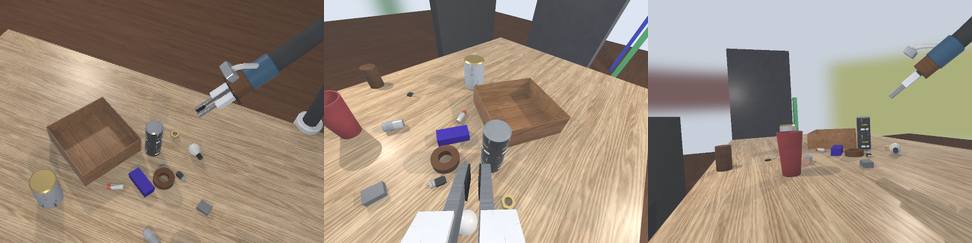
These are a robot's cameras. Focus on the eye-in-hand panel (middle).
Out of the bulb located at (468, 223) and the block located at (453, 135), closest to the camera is the bulb.
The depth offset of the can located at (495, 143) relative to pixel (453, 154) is -10 cm.
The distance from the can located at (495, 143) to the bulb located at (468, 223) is 14 cm.
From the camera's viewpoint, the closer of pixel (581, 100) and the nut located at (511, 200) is the nut located at (511, 200).
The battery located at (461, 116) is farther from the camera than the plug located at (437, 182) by 13 cm.
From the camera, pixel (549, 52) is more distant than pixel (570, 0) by 28 cm.
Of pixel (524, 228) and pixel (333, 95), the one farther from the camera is pixel (333, 95).
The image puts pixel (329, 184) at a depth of 30 cm.
